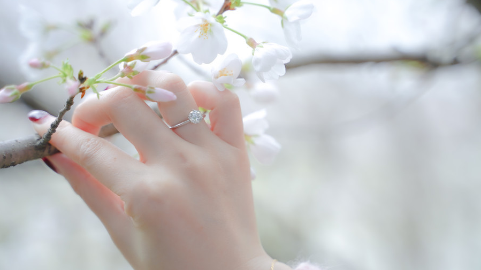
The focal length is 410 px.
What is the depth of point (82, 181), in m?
0.282
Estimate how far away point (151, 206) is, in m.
0.244
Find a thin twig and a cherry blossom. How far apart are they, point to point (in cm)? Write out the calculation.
Thin twig: at (55, 123), depth ≈ 24.1 cm
Cherry blossom: at (260, 138), depth ≈ 30.4 cm
Difference in the image plane ≈ 12.1 cm
Depth difference = 30.4 − 24.1 = 6.3 cm
Distance = √(difference in the image plane² + depth difference²) = √(12.1² + 6.3²) = 13.6 cm
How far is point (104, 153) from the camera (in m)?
0.253
